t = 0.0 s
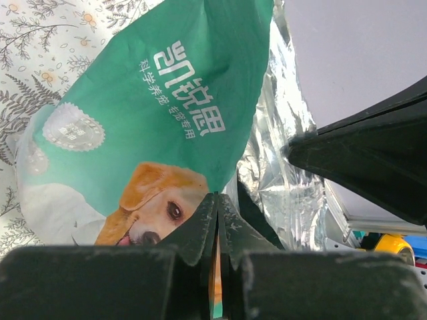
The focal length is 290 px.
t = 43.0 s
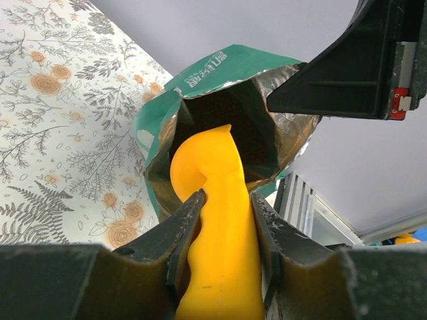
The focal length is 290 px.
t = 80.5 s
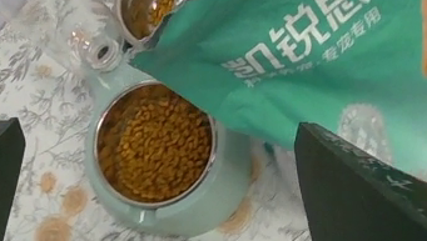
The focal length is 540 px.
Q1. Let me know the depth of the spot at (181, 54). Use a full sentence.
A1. The camera sees the spot at (181, 54) at a depth of 18.5cm.

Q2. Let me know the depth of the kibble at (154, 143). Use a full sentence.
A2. The distance between the camera and the kibble at (154, 143) comes out to 50.7cm.

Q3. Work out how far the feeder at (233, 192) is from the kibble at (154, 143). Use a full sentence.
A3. The segment joining the feeder at (233, 192) and the kibble at (154, 143) has a length of 8.7cm.

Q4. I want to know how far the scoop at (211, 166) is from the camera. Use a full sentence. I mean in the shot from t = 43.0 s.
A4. The camera sees the scoop at (211, 166) at a depth of 16.8cm.

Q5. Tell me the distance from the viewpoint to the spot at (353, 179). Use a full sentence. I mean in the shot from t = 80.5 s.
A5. The spot at (353, 179) has a depth from the camera of 10.9cm.

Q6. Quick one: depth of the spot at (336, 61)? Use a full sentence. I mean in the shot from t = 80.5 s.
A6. From where the picture was taken, the spot at (336, 61) is about 22.3cm away.

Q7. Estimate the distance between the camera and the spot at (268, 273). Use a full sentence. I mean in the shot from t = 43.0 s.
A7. The distance between the camera and the spot at (268, 273) comes out to 7.9cm.

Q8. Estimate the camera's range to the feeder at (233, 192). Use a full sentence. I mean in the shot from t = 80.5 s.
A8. Along the camera's viewing axis, the feeder at (233, 192) is 48.5cm out.

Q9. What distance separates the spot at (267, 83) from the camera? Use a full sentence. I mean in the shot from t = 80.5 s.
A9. Judging by eye, the spot at (267, 83) is 22.4cm from the camera.

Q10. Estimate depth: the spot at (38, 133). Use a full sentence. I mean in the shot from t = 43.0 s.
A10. The photo places the spot at (38, 133) at a depth of 41.6cm.

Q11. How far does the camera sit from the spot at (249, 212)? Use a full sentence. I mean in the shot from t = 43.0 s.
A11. The distance between the lens and the spot at (249, 212) is 12.1cm.

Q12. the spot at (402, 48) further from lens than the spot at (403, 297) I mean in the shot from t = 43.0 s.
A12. yes

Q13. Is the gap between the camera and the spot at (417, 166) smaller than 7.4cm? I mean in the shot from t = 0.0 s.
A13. no

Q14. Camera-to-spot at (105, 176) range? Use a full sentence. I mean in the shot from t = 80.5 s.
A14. The photo places the spot at (105, 176) at a depth of 49.3cm.

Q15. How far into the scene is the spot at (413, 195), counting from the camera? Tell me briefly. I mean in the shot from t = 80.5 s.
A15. The depth of the spot at (413, 195) is 9.9cm.

